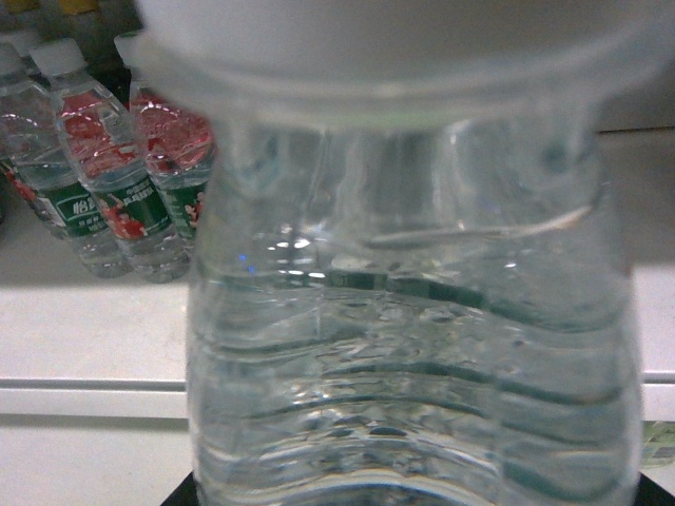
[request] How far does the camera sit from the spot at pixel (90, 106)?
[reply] ~32.5 cm
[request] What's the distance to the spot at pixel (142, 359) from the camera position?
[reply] ~36.5 cm
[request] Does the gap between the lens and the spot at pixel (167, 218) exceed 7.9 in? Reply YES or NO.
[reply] YES
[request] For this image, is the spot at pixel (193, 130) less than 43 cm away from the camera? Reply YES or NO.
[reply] YES
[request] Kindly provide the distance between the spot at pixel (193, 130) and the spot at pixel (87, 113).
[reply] ~8.5 cm
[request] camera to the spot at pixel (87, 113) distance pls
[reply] ~32.5 cm
